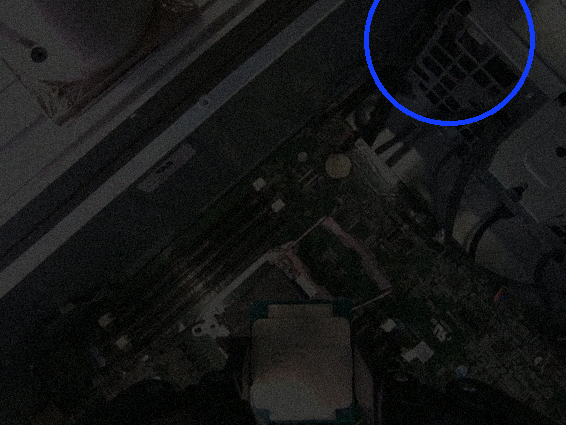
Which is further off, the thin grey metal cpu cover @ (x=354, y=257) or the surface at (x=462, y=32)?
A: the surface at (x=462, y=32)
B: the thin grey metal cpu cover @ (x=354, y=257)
B
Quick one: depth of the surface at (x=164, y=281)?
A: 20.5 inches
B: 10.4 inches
B
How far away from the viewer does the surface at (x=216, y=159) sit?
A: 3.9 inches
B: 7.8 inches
B
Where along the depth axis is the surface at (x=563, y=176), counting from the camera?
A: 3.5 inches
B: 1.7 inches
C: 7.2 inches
C
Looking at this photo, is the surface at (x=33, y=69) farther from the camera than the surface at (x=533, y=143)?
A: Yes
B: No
A
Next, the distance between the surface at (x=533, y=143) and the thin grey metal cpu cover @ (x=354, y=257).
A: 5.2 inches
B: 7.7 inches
A
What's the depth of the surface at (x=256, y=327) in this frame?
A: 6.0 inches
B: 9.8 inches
A
